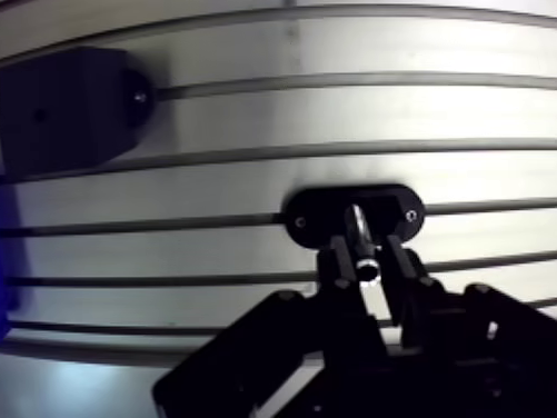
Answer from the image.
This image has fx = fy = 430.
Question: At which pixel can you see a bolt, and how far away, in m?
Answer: (358, 228), 0.191 meters

